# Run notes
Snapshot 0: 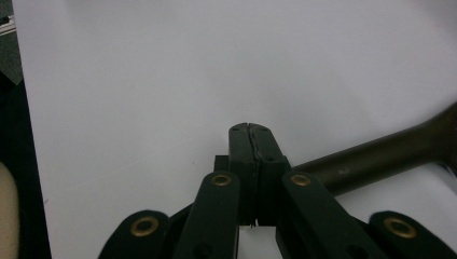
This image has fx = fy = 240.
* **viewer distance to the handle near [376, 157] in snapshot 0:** 103 mm
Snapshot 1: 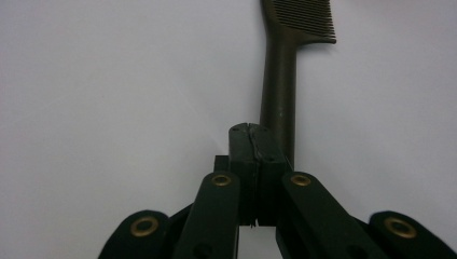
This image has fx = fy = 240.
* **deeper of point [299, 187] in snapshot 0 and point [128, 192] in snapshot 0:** Point [128, 192] in snapshot 0
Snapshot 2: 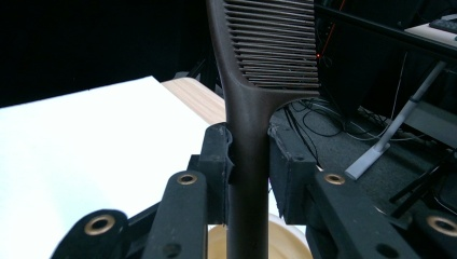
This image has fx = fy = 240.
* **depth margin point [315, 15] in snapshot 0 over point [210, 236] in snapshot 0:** 114 mm
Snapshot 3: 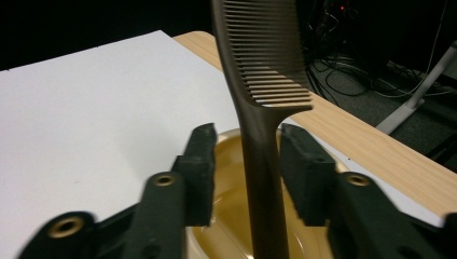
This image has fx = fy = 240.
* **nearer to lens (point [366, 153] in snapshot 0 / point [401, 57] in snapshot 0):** Point [366, 153] in snapshot 0
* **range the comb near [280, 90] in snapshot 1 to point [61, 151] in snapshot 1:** 125 mm
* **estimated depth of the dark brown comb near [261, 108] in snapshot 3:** 95 mm
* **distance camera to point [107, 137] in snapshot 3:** 256 mm
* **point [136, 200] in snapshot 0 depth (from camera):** 121 mm
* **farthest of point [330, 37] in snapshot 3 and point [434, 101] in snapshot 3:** Point [330, 37] in snapshot 3
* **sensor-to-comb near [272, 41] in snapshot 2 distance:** 97 mm
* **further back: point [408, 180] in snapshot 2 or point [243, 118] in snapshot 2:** Point [408, 180] in snapshot 2
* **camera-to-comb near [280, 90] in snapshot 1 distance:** 118 mm
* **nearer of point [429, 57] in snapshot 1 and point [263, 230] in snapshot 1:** Point [263, 230] in snapshot 1
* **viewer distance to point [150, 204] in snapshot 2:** 255 mm
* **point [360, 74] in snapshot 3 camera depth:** 1595 mm
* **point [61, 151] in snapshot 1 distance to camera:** 132 mm
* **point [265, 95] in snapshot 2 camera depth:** 93 mm
